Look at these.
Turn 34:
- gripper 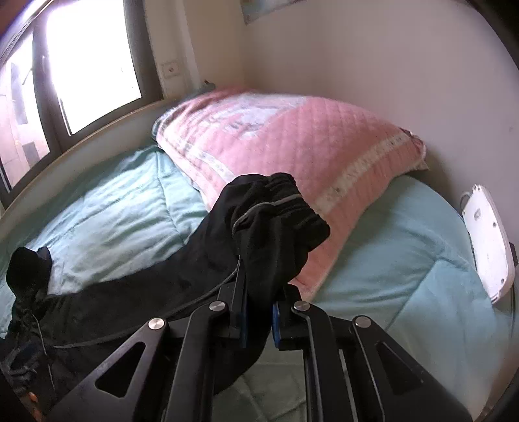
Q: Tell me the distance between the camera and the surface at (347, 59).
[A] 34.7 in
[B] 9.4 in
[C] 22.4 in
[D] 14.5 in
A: [D] 14.5 in
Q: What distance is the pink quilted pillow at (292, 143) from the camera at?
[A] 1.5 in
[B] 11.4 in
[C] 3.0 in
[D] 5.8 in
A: [B] 11.4 in
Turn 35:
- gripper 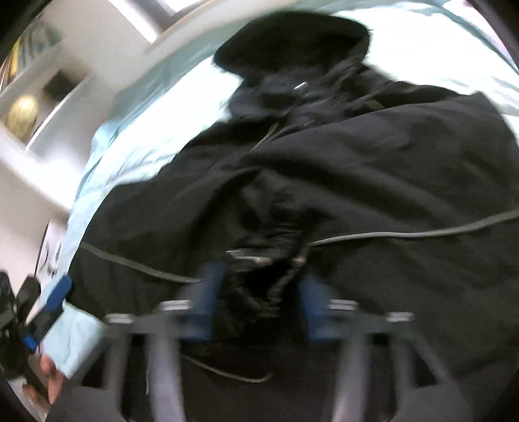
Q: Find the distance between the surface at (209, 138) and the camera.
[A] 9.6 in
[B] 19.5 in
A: [A] 9.6 in
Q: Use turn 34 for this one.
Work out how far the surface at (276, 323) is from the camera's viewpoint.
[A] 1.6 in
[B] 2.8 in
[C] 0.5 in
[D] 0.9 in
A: [B] 2.8 in
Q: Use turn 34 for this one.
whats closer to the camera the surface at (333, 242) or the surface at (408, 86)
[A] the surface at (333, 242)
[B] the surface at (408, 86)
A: [A] the surface at (333, 242)
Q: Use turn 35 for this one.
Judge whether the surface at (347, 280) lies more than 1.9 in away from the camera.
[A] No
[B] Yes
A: [B] Yes
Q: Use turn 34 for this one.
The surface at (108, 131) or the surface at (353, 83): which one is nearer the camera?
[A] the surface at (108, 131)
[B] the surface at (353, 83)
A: [B] the surface at (353, 83)
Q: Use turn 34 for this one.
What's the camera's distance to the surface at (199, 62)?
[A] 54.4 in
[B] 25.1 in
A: [B] 25.1 in
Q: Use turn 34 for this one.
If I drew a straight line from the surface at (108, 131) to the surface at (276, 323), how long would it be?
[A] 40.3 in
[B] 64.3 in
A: [A] 40.3 in
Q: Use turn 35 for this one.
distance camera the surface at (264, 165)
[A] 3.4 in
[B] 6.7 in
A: [B] 6.7 in
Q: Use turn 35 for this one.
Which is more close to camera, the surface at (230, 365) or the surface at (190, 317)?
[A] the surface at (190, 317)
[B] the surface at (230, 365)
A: [A] the surface at (190, 317)
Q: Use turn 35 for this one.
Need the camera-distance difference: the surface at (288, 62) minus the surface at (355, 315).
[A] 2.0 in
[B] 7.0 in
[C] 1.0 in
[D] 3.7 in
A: [B] 7.0 in
